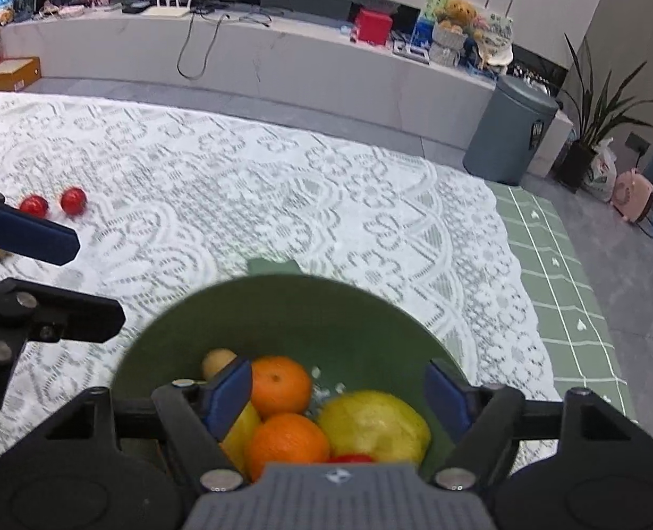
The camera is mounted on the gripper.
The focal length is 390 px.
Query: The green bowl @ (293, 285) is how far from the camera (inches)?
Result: Approximately 9.5 inches.
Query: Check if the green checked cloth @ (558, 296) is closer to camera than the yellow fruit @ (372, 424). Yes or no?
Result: No.
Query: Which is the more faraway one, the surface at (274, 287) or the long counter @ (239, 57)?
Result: The long counter @ (239, 57).
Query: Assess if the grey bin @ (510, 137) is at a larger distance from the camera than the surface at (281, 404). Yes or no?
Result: Yes.
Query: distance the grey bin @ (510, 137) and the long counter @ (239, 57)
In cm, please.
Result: Approximately 107.1 centimetres.
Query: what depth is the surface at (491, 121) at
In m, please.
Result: Approximately 1.311 metres.
